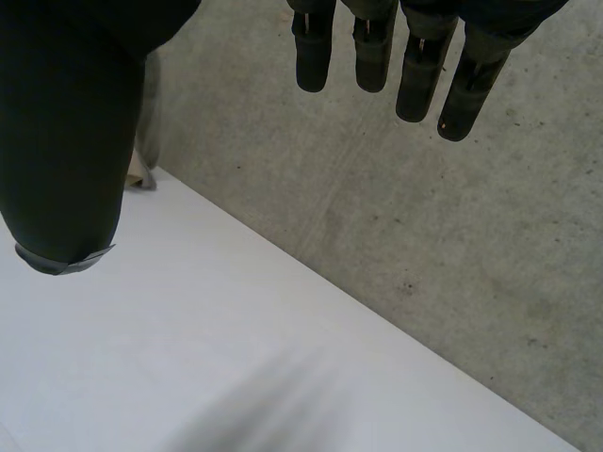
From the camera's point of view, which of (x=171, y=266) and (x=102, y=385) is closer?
(x=102, y=385)

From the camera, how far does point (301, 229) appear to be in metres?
0.743

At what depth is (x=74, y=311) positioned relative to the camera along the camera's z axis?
34.5cm

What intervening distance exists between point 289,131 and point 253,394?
51.8 centimetres

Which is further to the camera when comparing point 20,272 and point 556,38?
point 556,38

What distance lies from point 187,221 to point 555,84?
24.70 inches

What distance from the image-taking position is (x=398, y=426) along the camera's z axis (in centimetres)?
40.9

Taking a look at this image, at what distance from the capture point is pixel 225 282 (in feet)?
1.721

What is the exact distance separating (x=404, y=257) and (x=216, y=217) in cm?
37.3

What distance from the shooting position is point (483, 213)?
600 millimetres

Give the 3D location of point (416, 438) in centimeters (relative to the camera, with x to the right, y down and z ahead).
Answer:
(13.0, 23.7, 40.4)

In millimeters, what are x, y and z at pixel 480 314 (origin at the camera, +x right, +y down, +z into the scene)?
(302, 152, 611)

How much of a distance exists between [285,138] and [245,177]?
0.400 feet

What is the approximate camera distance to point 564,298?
1.833 feet

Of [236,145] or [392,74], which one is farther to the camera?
[236,145]

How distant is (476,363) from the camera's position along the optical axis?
2.027 feet

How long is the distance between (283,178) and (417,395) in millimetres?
455

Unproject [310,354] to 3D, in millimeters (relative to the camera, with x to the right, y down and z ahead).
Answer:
(15, 162, 457)

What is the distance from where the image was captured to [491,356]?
23.91 inches

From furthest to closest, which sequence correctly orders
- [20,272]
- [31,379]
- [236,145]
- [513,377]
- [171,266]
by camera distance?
[236,145], [513,377], [171,266], [20,272], [31,379]

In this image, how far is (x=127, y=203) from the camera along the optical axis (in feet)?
2.029

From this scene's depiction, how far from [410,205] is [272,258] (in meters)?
0.264

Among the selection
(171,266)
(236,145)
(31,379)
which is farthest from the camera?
(236,145)
